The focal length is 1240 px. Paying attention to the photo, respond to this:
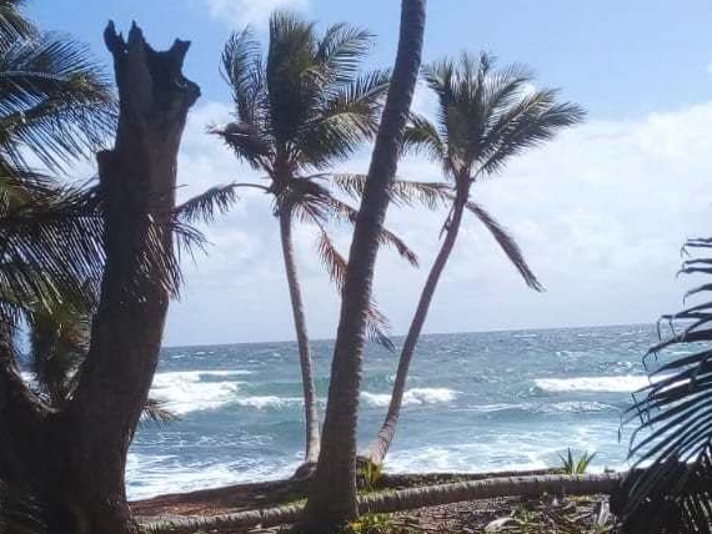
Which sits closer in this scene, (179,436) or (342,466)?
(342,466)

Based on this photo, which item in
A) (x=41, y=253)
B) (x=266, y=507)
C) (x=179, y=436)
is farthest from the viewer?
(x=179, y=436)

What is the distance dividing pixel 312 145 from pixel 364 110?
3.30ft

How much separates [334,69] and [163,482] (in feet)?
32.7

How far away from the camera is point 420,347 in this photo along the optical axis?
235 feet

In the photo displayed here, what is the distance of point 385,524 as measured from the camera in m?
10.3

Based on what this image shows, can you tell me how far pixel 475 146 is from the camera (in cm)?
2057

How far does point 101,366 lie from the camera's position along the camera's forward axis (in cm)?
926

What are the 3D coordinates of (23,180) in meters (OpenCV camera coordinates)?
(-2.75, -0.71, 10.32)

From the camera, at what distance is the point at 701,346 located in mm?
3629

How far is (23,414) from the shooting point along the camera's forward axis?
29.9 feet

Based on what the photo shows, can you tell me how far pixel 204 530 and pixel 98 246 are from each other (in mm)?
2874

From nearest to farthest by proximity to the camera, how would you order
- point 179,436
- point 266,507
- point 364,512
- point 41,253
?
point 41,253, point 364,512, point 266,507, point 179,436

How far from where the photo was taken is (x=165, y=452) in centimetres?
3181

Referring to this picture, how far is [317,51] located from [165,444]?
54.3 feet

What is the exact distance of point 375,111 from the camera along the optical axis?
20071 mm

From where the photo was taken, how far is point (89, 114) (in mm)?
10503

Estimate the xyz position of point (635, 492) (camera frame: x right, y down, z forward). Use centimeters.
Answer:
(82, 67, 365)

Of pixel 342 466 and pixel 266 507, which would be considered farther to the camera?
pixel 266 507

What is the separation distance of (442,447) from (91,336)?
20.7m

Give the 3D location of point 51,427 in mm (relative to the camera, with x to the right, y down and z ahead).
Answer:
(-2262, 1194, 9145)

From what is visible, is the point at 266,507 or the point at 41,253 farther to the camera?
the point at 266,507

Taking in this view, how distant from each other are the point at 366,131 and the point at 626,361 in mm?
37200
